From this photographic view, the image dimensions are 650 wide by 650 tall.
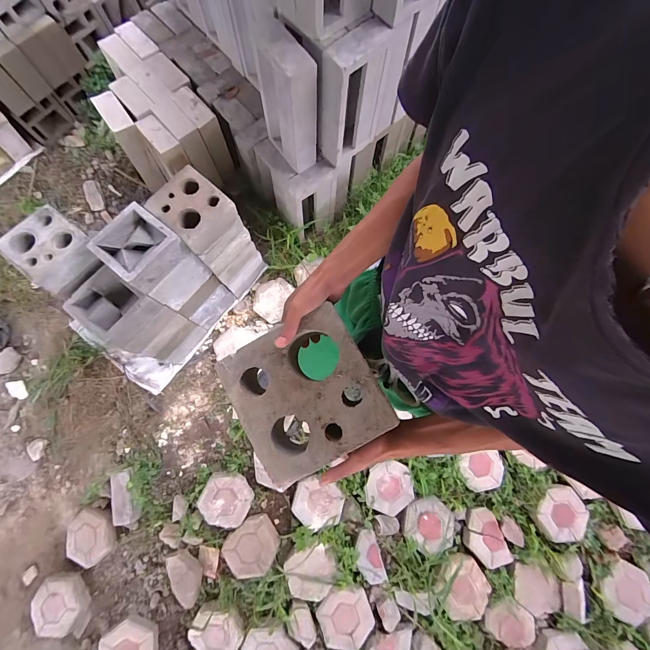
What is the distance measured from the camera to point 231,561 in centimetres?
124.8

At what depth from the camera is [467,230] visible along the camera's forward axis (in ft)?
0.791

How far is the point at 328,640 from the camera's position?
4.015 ft

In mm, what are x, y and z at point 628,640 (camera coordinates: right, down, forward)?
(1067, 1103, 1170)

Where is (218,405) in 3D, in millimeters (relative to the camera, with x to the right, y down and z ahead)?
(-462, 348, 1427)

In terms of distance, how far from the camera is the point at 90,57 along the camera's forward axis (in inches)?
57.36

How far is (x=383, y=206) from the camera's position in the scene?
0.435 meters

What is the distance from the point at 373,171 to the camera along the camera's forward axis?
1430mm

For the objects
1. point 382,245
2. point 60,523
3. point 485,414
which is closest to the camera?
point 485,414

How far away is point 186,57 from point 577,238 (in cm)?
169.8

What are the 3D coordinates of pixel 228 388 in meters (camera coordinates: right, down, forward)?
(-0.139, 0.090, 0.470)

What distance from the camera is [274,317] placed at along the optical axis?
146.4 cm

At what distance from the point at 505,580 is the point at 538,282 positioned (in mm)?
1522

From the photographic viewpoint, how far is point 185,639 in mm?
1287

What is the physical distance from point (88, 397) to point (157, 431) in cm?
34.1

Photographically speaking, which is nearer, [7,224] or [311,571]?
[311,571]

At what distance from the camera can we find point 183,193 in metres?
1.005

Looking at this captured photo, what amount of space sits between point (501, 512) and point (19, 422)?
2.060 metres

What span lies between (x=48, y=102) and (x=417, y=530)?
7.997 ft

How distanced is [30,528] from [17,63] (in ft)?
6.285

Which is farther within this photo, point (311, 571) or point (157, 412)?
point (157, 412)

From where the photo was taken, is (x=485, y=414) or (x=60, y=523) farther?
(x=60, y=523)

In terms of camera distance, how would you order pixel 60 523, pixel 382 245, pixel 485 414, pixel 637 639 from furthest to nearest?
1. pixel 60 523
2. pixel 637 639
3. pixel 382 245
4. pixel 485 414
